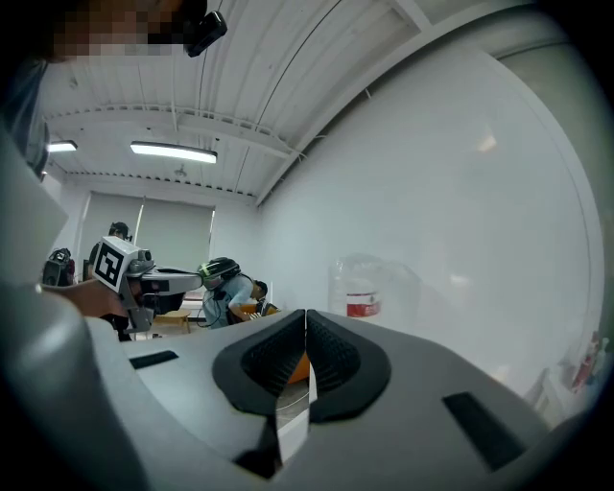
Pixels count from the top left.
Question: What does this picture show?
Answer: A fisheye view from a gripper with dark, ridged fingertips in a white-walled room, with people wearing head-mounted gear and another device bearing a black-and-white square marker in the background.

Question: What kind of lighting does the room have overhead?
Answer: Bright tube-style ceiling lights

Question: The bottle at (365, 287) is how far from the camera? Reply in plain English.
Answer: 0.564 m or so.

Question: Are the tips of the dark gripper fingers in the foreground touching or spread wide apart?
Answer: Touching or nearly touching

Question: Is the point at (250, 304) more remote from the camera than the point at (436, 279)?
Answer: Yes

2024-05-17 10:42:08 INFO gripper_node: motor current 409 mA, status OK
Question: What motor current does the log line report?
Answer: The log line reports a motor current of 409 mA.

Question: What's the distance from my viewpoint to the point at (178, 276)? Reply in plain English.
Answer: Approximately 0.186 m.

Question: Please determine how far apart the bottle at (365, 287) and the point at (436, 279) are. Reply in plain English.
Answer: Straight line: 0.363 m.

